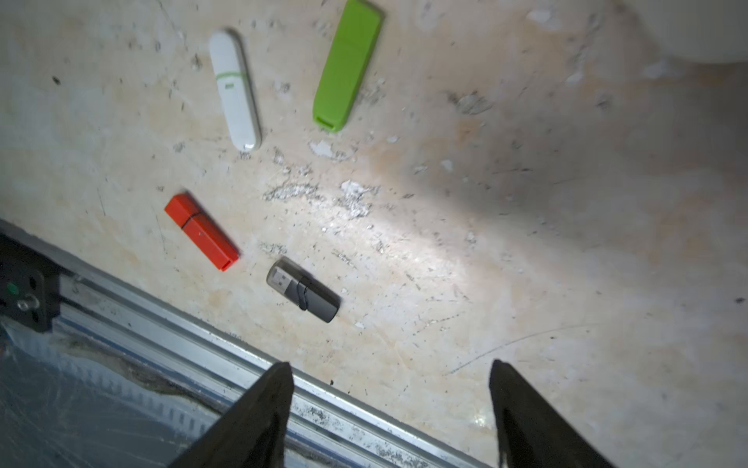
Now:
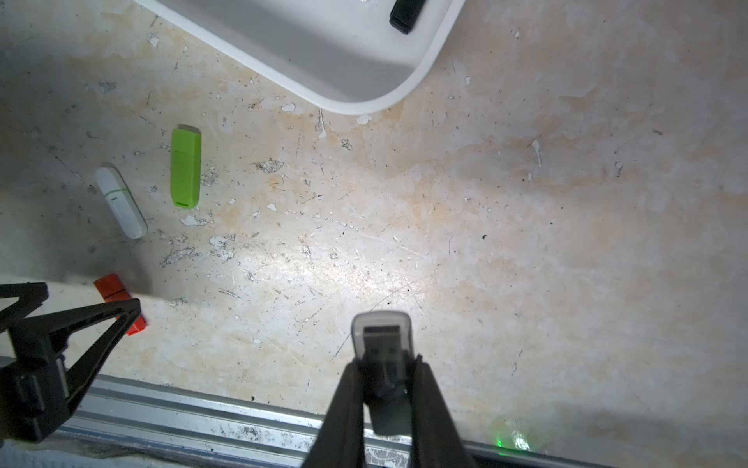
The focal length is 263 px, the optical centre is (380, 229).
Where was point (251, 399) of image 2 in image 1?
[330, 383]
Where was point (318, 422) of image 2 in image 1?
[400, 431]
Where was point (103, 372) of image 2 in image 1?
[162, 298]
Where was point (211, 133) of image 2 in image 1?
[399, 24]
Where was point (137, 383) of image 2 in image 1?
[199, 323]
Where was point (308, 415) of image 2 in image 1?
[391, 421]
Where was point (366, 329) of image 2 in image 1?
moved
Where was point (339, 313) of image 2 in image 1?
[480, 328]
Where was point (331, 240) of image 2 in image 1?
[512, 236]
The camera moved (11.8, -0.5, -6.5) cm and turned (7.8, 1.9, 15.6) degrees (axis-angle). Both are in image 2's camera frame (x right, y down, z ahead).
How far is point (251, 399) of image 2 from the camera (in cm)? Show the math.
Match in image 1: (330, 383)
Lens distortion: small, but non-square pixels can throw off triangulation
Estimated depth ≈ 26.5 cm
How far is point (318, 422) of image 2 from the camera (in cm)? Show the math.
Match in image 1: (400, 431)
Lens distortion: small, but non-square pixels can throw off triangulation
Estimated depth ≈ 26.4 cm
